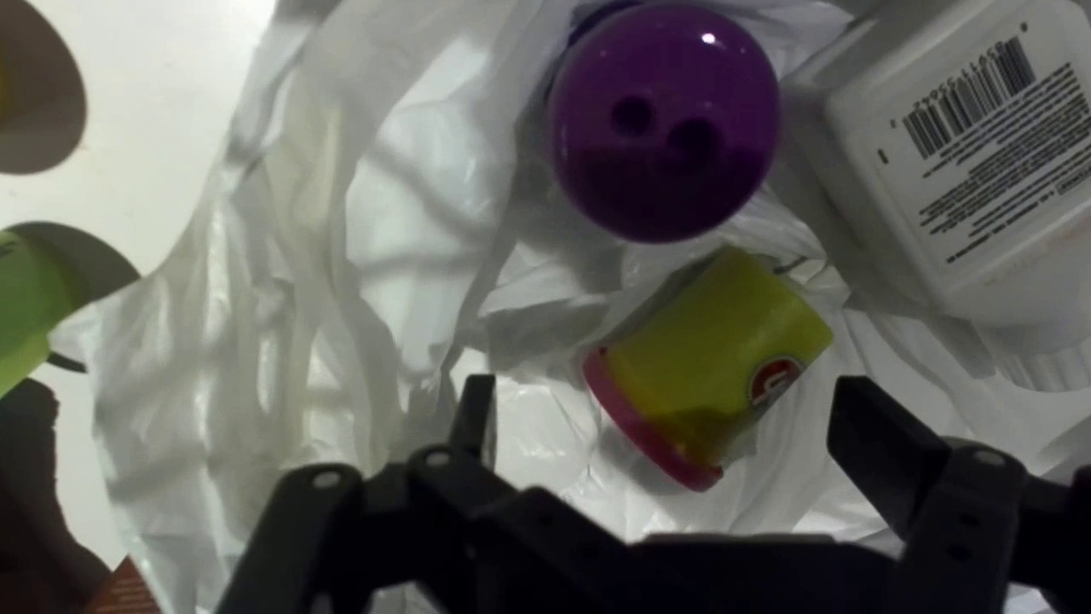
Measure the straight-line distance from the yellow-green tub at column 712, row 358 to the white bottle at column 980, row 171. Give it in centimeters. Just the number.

7.4

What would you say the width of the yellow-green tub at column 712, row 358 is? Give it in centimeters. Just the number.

3.9

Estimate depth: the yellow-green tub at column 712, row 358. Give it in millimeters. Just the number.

160

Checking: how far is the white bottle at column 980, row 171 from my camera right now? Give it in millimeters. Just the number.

143

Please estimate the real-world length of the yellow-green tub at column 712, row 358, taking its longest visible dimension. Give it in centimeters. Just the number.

5.6

